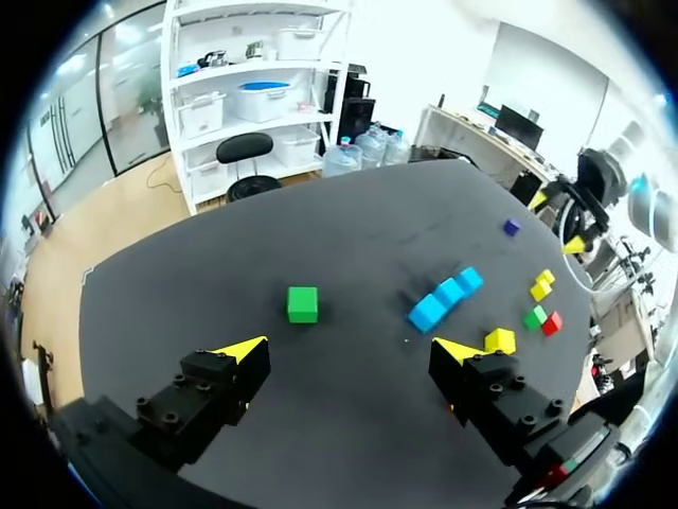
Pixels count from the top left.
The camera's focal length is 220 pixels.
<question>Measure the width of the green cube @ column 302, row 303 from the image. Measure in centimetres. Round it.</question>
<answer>3 centimetres or so.</answer>
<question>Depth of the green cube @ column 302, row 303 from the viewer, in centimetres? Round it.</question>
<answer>The green cube @ column 302, row 303 sits about 22 centimetres away.</answer>
